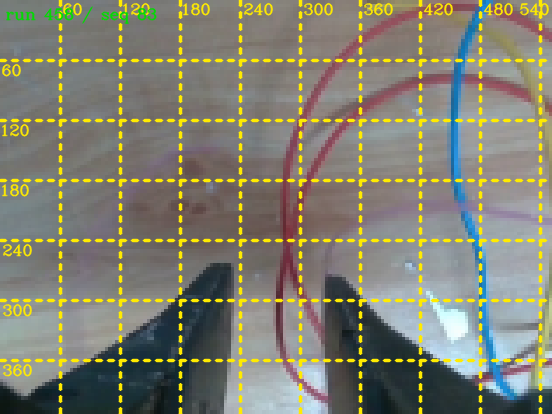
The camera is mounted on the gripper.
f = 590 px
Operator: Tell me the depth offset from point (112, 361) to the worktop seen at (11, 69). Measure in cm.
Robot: ~7.2 cm
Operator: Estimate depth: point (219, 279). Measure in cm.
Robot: ~13.7 cm
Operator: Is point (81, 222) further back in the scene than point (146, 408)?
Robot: Yep
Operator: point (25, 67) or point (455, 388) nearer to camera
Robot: Point (455, 388)
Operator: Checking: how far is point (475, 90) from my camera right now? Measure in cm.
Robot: ~15.4 cm
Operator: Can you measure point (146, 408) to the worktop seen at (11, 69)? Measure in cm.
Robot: ~12.5 cm
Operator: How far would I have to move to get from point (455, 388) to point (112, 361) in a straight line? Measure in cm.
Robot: ~4.9 cm
